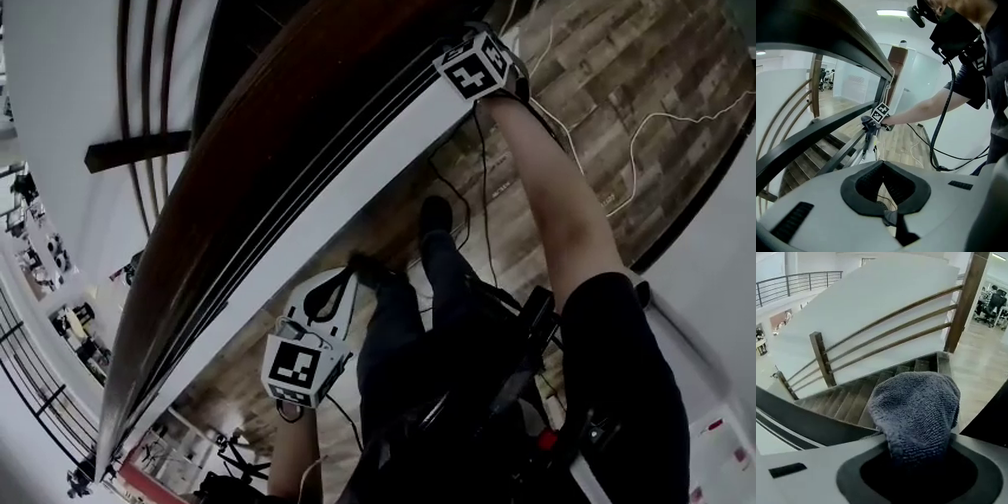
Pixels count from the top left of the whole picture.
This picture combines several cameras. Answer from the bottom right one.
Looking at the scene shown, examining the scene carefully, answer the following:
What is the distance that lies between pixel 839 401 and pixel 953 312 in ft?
6.544

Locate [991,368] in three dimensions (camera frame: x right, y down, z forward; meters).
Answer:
(1.304, -0.107, 1.132)

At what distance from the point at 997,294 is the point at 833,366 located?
4316 mm

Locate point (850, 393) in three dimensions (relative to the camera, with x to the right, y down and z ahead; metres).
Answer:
(-0.473, 0.232, 1.953)

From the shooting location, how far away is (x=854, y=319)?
5.368 feet

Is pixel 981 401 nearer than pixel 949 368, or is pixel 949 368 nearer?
pixel 981 401

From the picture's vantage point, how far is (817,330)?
201.1cm

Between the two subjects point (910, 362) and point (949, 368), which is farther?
point (910, 362)

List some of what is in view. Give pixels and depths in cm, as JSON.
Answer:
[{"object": "wooden post", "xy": [966, 297], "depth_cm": 89.3}, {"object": "rail", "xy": [900, 319], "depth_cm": 139.9}, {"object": "blue-grey cloth", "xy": [916, 405], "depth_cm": 9.2}]

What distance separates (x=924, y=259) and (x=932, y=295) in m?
0.385

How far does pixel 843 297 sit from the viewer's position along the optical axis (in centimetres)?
151.0

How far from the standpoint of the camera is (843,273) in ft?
20.340

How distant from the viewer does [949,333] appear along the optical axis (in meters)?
1.201

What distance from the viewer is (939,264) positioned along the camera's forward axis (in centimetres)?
87.9

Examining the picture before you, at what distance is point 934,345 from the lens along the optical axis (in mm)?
1419

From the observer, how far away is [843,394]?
6.866 ft

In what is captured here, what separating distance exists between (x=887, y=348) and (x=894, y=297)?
649 mm
